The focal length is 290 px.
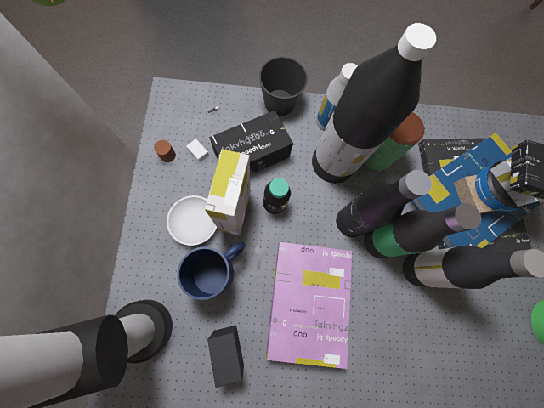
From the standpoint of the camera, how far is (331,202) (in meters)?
0.555

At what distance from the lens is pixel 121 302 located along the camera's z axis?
487 mm

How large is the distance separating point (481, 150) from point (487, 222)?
14.5cm

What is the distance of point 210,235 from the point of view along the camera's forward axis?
50.2 centimetres

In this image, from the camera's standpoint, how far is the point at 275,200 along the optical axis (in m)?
0.469

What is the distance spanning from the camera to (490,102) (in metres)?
1.370

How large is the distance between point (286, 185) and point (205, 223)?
172 millimetres

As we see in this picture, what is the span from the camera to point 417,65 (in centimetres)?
29.7

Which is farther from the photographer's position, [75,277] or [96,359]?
[75,277]

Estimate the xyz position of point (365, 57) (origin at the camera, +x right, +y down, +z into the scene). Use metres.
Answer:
(0.454, -0.709, 1.391)

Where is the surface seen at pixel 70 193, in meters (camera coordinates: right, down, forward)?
(-0.491, -0.026, 0.703)

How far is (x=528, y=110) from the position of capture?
1372 mm

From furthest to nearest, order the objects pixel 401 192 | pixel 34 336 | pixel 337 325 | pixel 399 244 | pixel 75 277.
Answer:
1. pixel 75 277
2. pixel 337 325
3. pixel 399 244
4. pixel 401 192
5. pixel 34 336

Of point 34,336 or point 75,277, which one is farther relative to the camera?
point 75,277

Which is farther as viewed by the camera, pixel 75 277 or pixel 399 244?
pixel 75 277

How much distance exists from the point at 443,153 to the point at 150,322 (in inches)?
24.23

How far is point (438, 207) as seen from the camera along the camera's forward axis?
0.529 meters

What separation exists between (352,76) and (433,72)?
133.4 centimetres

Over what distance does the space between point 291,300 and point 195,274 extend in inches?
6.76

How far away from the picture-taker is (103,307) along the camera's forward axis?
902mm

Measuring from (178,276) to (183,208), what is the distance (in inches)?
6.21

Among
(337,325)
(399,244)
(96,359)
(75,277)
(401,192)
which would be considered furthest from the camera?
(75,277)

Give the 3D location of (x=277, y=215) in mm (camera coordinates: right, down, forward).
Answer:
(10, 22, 542)
